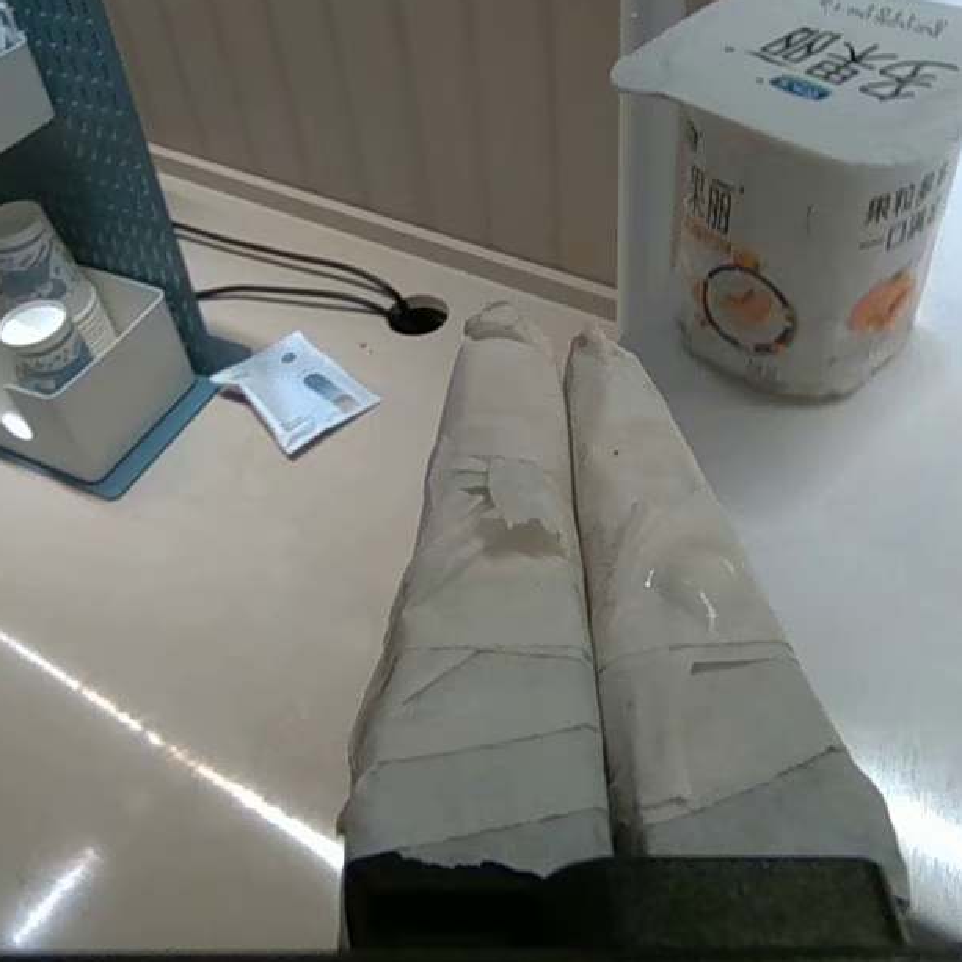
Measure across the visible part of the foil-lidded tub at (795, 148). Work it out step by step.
Actual span ≈ 6.8 cm
Edges: (630, 53), (939, 232)
Span in the image = √((939 − 630)² + (232 − 53)²) = 357 px
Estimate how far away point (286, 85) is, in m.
1.006
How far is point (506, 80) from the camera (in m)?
0.856
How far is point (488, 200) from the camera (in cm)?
95.8
